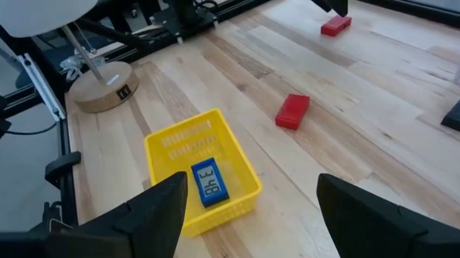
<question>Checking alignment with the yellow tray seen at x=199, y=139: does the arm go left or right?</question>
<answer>Looks like left.</answer>
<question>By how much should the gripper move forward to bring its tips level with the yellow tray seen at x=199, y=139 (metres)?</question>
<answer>Approx. 0.254 m.</answer>
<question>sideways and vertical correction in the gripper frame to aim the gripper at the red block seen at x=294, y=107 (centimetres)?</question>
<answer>The in-plane displacement from the gripper axis to the red block seen at x=294, y=107 amounts to 9.0 cm to the right and 3.4 cm down.</answer>
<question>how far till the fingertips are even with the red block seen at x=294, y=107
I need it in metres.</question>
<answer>0.289 m along the approach axis.</answer>
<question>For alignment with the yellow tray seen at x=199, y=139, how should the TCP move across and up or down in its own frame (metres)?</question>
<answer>Shift 0.055 m to the left and 0.073 m down.</answer>
